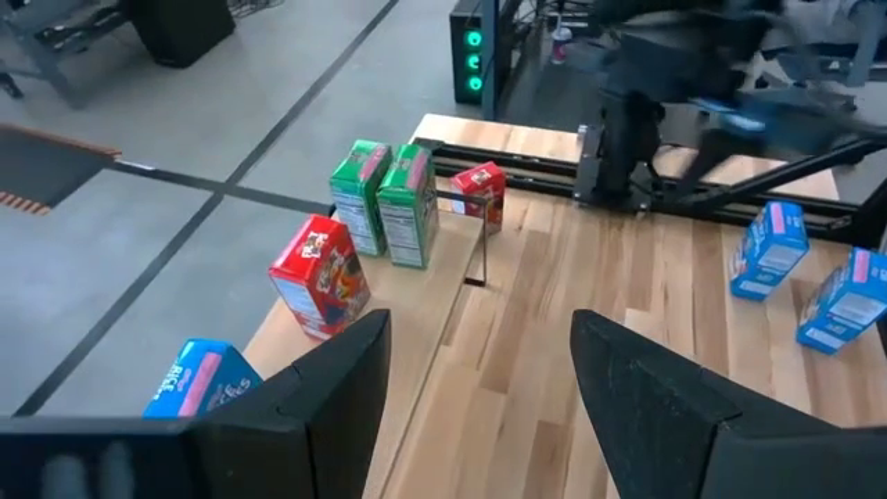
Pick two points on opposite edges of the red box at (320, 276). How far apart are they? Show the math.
Physical size ≈ 8.1 cm
Endpoints: (284, 301), (356, 253)
Size in pixels = √((356 − 284)² + (301 − 253)²) = 87 px
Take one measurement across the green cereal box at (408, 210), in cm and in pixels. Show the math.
Physical size ≈ 13.6 cm
Endpoints: (402, 146), (414, 266)
Size in pixels = √((414 − 402)² + (266 − 146)²) = 121 px
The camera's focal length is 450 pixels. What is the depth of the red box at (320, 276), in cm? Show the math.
Depth = focal length × physical size / size in pixels = 450 × 8.1 / 87 = 41.9 cm
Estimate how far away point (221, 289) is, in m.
1.761
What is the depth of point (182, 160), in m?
2.318
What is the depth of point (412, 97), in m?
2.547
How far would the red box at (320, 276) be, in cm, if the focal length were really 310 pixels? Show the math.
Depth = focal length × physical size / size in pixels = 310 × 8.1 / 87 = 28.9 cm
